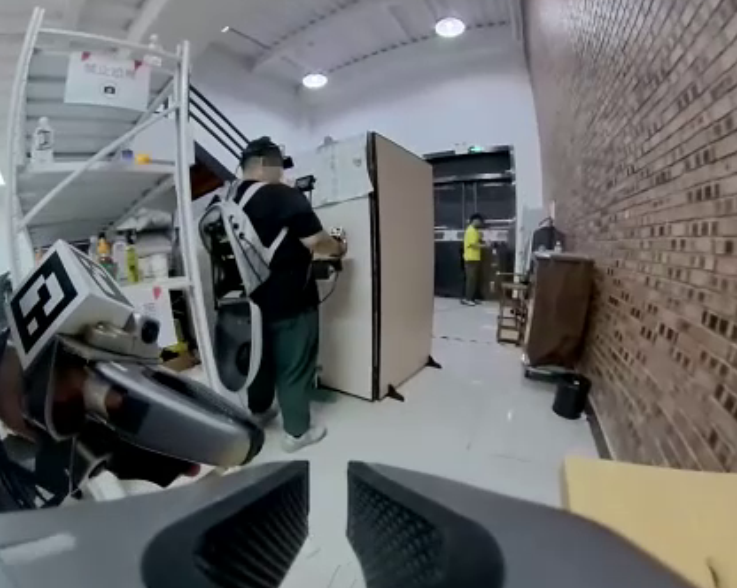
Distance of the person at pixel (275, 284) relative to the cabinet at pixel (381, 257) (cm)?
Around 73cm
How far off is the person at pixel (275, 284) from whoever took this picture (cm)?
Around 116cm
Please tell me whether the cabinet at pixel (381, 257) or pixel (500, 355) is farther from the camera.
Pixel (500, 355)
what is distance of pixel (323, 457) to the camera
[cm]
Around 124cm
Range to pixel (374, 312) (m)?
Around 1.70m
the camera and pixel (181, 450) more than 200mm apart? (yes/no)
No
